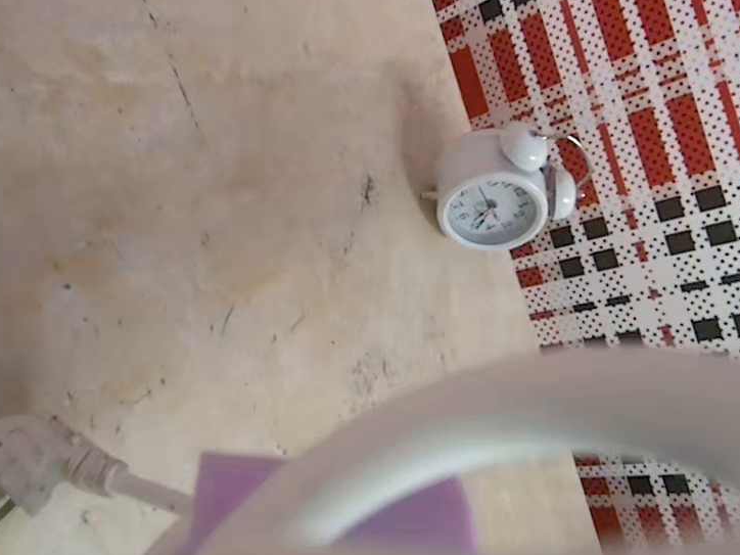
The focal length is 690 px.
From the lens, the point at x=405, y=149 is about 550 mm away.
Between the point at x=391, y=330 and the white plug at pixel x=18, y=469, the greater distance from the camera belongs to the point at x=391, y=330.
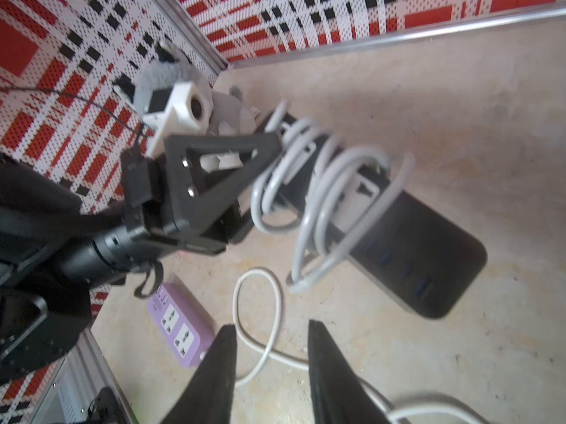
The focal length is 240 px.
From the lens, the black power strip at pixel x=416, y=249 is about 136 mm away.
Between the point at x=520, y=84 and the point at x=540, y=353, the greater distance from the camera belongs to the point at x=520, y=84.
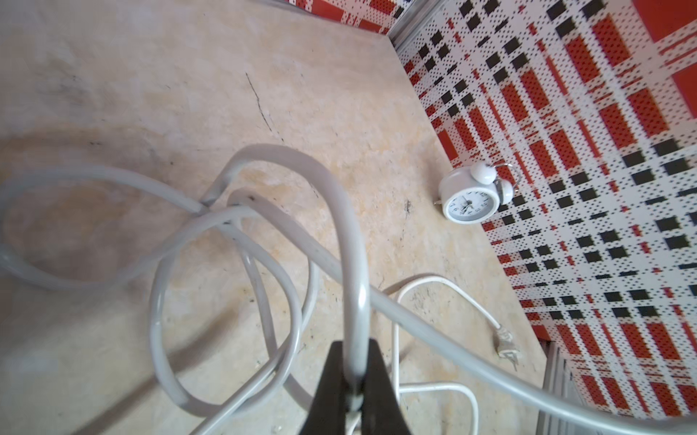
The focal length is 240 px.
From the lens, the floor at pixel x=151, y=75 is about 205 mm away.
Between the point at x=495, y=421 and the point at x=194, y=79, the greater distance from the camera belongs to the point at x=495, y=421.
